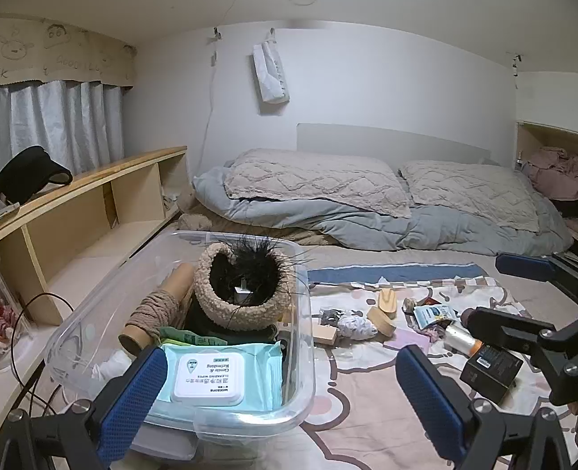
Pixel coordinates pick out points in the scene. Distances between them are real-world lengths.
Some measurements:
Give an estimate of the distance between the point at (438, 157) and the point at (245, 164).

1029 mm.

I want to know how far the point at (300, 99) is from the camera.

1222 mm.

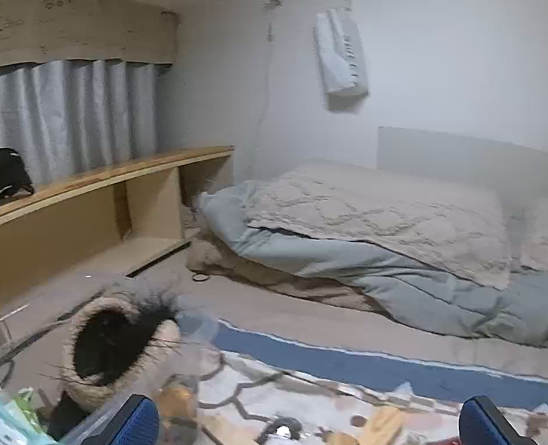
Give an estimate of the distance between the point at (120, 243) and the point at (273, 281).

639 mm.

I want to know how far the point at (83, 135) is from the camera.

1093 mm.

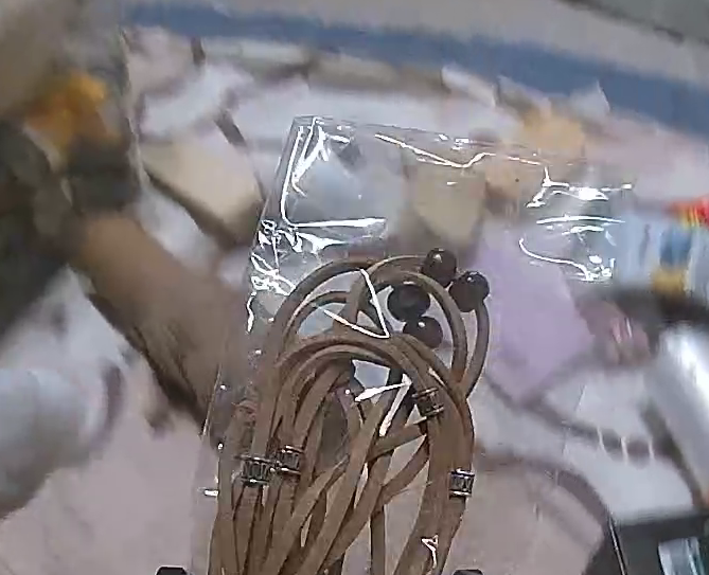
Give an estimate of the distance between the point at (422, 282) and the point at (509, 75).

389 mm.

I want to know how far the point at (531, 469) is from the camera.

260 mm.

